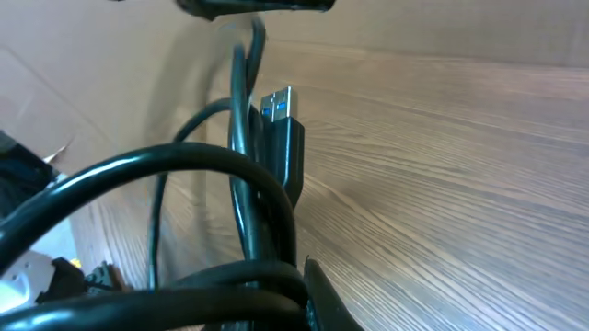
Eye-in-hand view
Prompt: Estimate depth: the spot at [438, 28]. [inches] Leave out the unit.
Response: 22.8

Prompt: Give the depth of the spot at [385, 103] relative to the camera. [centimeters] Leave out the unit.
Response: 58.2

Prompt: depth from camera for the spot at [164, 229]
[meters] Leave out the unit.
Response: 0.596

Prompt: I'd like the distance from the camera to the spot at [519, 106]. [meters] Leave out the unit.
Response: 0.457

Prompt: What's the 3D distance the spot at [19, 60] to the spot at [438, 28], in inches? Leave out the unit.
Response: 36.9

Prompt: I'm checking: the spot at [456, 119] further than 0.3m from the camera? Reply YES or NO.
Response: YES

